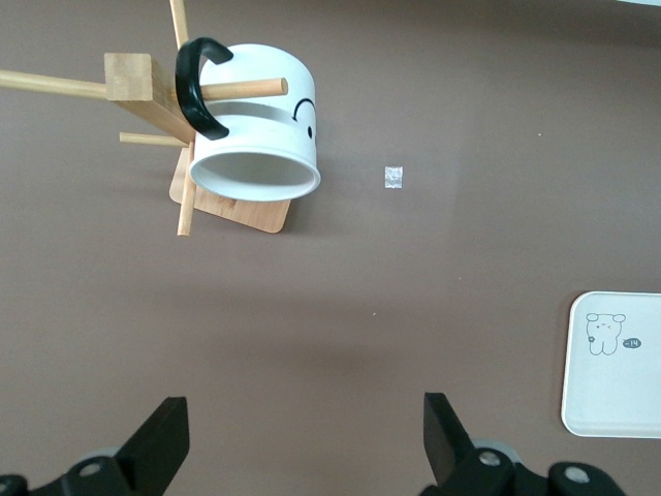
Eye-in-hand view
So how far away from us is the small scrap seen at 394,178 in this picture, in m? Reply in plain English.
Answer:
From where the picture was taken, the small scrap seen at 394,178 is about 0.563 metres away.
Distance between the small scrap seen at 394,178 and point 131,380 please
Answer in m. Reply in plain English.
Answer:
A straight line from the small scrap seen at 394,178 to point 131,380 would be 0.475 metres long.
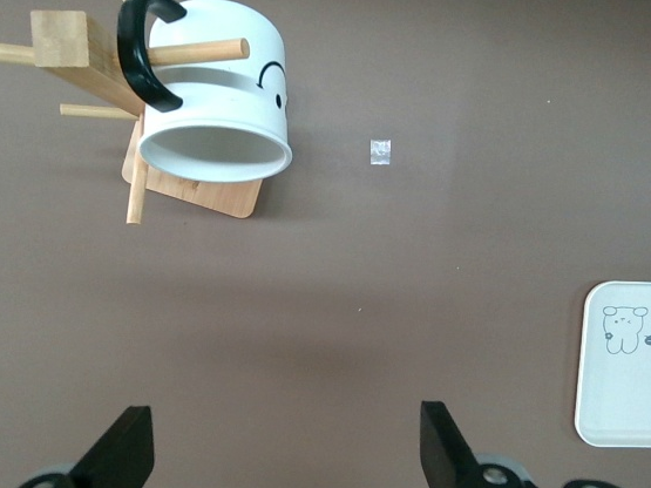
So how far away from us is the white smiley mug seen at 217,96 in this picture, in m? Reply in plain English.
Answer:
From where the picture was taken, the white smiley mug seen at 217,96 is about 0.251 metres away.
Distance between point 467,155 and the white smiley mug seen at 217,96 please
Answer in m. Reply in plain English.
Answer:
A straight line from point 467,155 to the white smiley mug seen at 217,96 would be 0.389 metres long.
